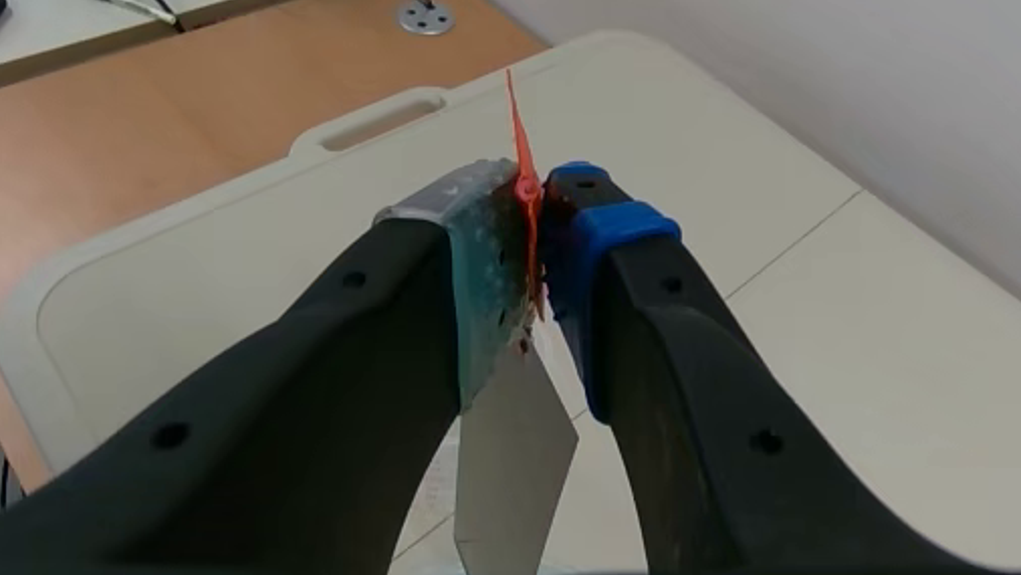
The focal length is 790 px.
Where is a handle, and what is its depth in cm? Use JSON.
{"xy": [370, 122], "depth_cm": 59.5}
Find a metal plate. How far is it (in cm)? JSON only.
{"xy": [424, 21], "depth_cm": 104.6}
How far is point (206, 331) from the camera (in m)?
0.444
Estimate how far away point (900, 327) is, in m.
0.540
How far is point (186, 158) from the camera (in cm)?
81.4
